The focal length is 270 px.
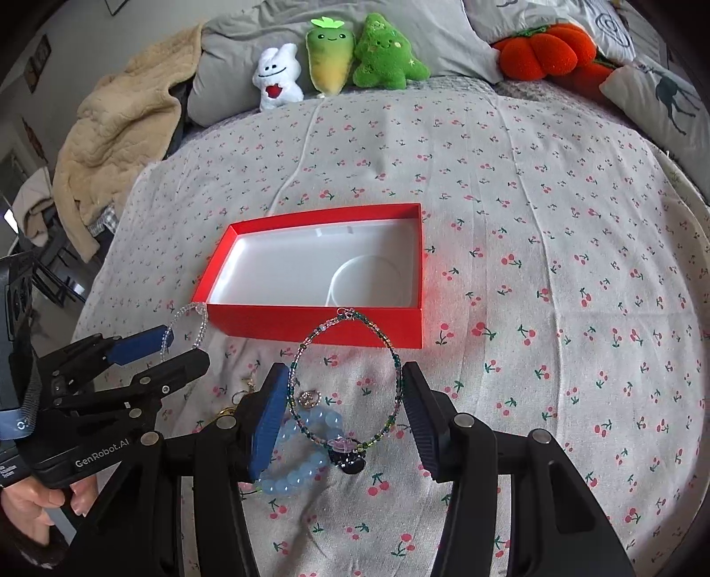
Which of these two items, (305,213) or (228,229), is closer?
(305,213)

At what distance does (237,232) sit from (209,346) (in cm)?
11.6

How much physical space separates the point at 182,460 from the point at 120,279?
0.481 metres

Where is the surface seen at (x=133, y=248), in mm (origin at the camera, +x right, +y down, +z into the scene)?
(-423, -100, 407)

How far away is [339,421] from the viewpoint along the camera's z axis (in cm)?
17.9

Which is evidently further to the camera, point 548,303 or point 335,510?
point 548,303

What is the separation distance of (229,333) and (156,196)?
1.701 feet

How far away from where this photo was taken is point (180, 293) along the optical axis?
28.1 cm

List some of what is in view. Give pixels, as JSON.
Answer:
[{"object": "orange plush pumpkin", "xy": [543, 51]}, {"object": "green-and-pink seed bead bracelet", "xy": [346, 377]}]

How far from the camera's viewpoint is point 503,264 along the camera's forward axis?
0.681 ft

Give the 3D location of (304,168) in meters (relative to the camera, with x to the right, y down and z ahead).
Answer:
(-0.062, -0.187, 0.356)

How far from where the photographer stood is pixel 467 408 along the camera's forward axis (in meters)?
0.157

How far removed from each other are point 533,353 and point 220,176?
20.11 inches

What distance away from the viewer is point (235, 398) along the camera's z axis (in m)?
0.205

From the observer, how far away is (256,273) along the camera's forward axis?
22.9 centimetres

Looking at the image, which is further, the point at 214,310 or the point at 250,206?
the point at 250,206

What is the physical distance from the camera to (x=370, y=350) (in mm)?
202

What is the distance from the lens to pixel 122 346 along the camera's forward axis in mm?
150
